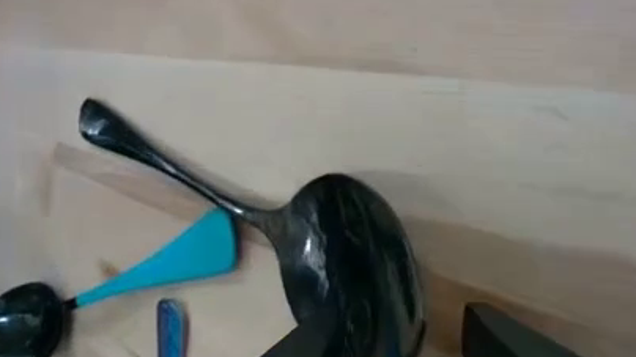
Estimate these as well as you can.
Query: Which way, right or left, should the view swing so the shot moves off the blue handle @ (197, 257) and onto the teal-handled spoon @ (22, 324)?
Result: left
Query: To widen the gap between the blue handle @ (197, 257) and the teal-handled spoon @ (22, 324), which way in the picture should the blue handle @ (197, 257) be slid, right or left?
Result: right
Query: With image rows numbered from the top starting at zero, is the row number of the teal-handled spoon @ (22, 324) smaller than that of the black spoon @ (332, 231)?
Result: no
